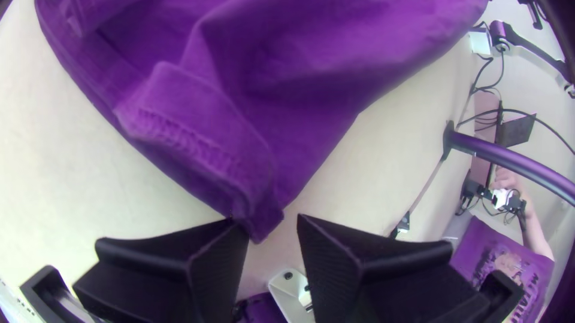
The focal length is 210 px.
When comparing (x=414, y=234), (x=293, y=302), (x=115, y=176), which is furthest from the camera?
(x=414, y=234)

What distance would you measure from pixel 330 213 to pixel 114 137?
15.8cm

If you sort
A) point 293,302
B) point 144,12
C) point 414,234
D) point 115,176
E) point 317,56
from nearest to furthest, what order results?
point 144,12
point 115,176
point 317,56
point 293,302
point 414,234

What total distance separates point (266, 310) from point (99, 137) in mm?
173

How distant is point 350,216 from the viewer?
0.17 m

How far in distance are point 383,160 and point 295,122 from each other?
0.10m

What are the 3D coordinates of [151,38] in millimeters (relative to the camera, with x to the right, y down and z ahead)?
(-60, -63, 75)

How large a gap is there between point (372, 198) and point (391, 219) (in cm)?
6.6

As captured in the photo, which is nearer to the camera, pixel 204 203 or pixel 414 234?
pixel 204 203

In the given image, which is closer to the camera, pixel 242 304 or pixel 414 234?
pixel 242 304

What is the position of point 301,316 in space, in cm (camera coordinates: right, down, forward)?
(2.4, 12.8, 13.9)

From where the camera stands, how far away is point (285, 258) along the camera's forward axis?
156mm

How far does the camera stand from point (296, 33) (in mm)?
104

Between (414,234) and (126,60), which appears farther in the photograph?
(414,234)

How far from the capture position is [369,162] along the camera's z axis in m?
0.16

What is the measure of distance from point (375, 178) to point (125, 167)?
19.2 cm

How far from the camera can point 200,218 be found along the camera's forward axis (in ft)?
0.38

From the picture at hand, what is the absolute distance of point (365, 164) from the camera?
161mm

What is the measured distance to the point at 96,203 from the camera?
0.280 feet

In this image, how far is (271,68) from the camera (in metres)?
0.10

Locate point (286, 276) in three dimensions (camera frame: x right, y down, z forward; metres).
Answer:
(0.012, 0.096, 0.161)

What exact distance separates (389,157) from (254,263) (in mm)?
153

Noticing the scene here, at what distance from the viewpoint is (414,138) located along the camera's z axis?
188mm
